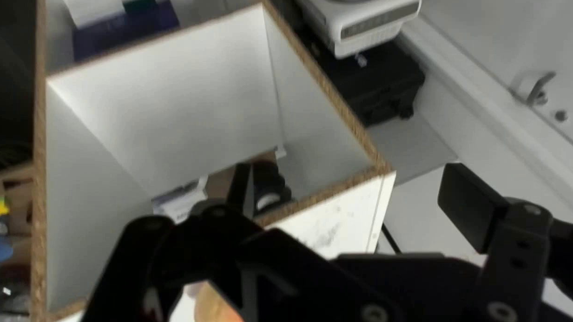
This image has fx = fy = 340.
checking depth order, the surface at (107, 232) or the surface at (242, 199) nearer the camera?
the surface at (242, 199)
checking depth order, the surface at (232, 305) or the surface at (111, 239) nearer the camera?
the surface at (232, 305)
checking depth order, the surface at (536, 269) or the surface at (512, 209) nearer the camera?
the surface at (536, 269)
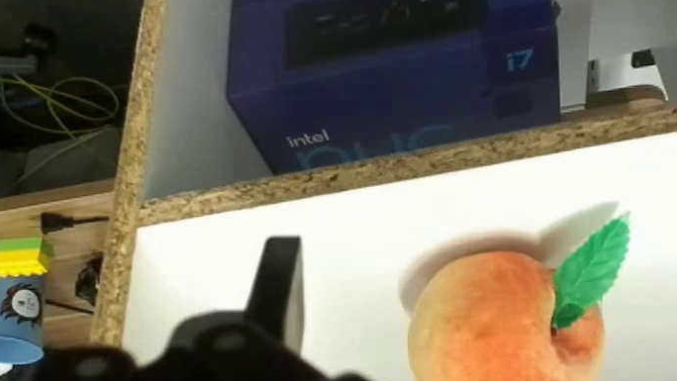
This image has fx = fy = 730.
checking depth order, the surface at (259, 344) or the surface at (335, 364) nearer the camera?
the surface at (259, 344)
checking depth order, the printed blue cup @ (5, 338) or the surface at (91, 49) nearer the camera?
the printed blue cup @ (5, 338)
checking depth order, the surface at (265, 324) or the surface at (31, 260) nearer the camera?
the surface at (265, 324)
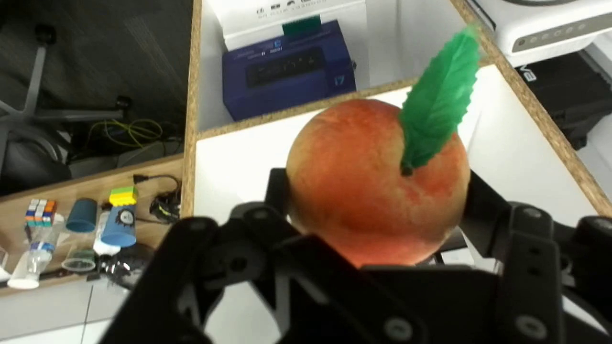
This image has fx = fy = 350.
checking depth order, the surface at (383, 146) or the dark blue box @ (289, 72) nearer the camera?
the surface at (383, 146)
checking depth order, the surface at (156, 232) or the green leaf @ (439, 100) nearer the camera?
the green leaf @ (439, 100)
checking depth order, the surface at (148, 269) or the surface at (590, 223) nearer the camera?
the surface at (148, 269)
